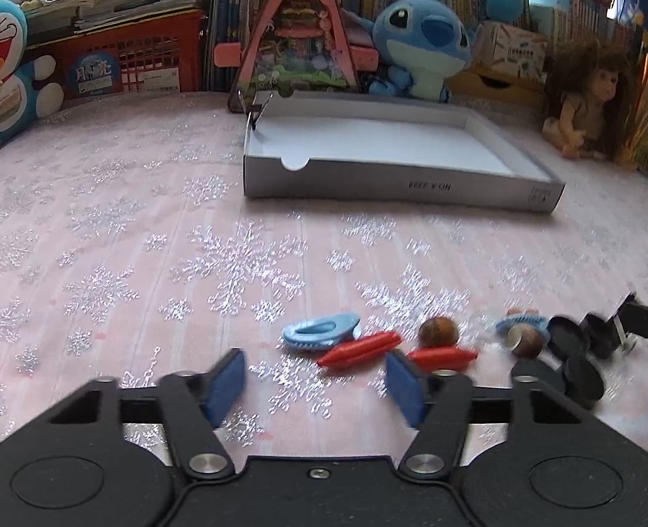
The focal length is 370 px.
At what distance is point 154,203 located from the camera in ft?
0.880

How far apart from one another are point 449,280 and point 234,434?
160 millimetres

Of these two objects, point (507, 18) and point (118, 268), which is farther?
point (507, 18)

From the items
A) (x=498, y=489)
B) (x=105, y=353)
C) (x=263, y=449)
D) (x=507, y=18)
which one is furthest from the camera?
(x=507, y=18)

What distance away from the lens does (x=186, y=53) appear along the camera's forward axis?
0.471m

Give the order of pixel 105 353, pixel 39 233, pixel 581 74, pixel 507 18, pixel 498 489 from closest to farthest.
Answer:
pixel 498 489 < pixel 105 353 < pixel 39 233 < pixel 581 74 < pixel 507 18

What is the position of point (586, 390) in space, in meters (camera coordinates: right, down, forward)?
(0.144, 0.069, 0.157)

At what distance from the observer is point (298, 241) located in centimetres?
24.7

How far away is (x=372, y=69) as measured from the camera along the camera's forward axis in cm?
47.8

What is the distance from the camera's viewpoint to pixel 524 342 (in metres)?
0.180

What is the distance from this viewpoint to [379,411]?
156 mm

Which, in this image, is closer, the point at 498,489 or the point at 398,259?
the point at 498,489

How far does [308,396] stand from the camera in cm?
16.0

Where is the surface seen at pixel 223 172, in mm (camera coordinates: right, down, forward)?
(-88, -80, 310)

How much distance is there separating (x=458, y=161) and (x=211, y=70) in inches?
15.49

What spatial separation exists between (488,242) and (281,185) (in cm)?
16.6

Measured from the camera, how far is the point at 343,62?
0.442 m

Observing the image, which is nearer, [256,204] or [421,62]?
[256,204]

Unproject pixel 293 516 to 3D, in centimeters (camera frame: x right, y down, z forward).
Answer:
(-0.5, 3.9, 4.8)

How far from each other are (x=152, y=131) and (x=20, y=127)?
0.265m

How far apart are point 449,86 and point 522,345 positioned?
20.61 inches

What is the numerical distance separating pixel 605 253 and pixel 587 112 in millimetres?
383

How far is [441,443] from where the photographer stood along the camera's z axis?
0.215 ft
